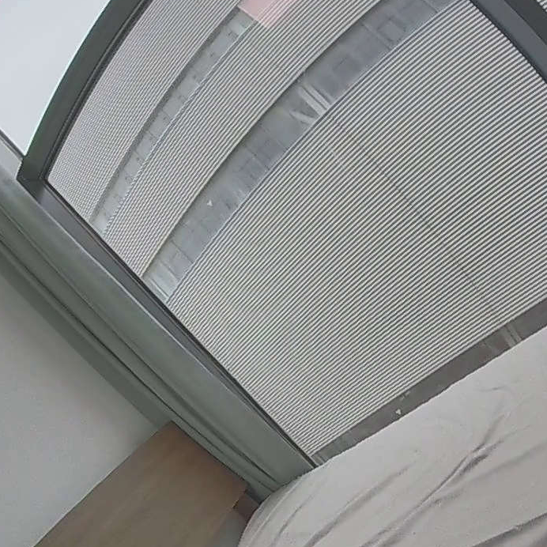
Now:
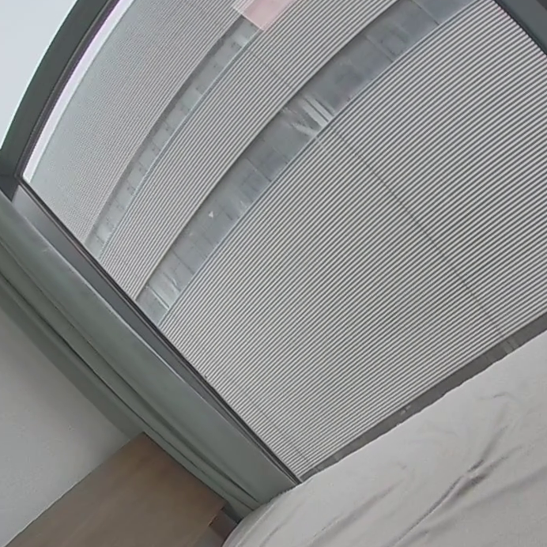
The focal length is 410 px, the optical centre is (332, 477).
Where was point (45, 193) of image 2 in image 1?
[67, 193]
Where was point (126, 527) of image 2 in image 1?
[161, 508]
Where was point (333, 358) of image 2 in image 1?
[349, 353]
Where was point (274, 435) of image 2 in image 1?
[293, 423]
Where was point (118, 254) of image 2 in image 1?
[145, 255]
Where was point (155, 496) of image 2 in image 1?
[185, 479]
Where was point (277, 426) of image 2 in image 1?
[296, 415]
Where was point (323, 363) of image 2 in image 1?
[340, 357]
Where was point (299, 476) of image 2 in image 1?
[313, 457]
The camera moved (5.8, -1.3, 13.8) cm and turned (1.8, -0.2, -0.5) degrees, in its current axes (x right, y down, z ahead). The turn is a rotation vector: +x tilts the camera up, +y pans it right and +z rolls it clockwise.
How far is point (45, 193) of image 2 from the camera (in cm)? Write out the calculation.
In image 1: (67, 193)
Lens distortion: too large to triangulate
Depth by eye ≈ 113.1 cm
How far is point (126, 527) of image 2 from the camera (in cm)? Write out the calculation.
In image 1: (161, 508)
Lens distortion: too large to triangulate
Depth by eye ≈ 114.0 cm
